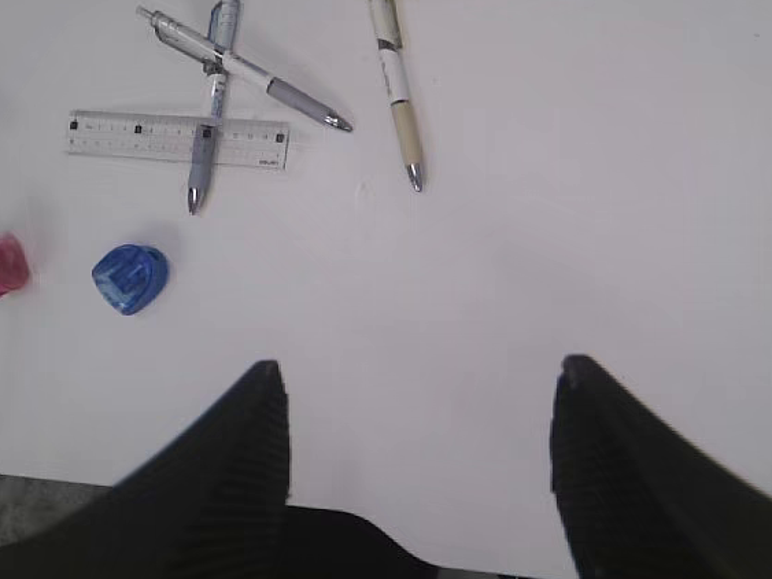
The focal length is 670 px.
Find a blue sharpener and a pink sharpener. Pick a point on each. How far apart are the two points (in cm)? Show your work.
Blue sharpener: pixel (129, 277), depth: about 41.6 cm
Pink sharpener: pixel (2, 266), depth: about 42.5 cm
Offset across the image: about 8.4 cm
Depth offset = 42.5 - 41.6 = 0.9 cm
Straight-line distance = sqrt(offset across the image^2 + depth offset^2) = sqrt(8.4^2 + 0.9^2) = 8.4 cm
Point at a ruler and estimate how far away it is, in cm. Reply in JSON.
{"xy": [177, 139], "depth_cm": 43.0}
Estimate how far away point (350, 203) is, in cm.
41.2
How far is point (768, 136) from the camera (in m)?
0.375
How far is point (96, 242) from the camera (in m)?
0.439
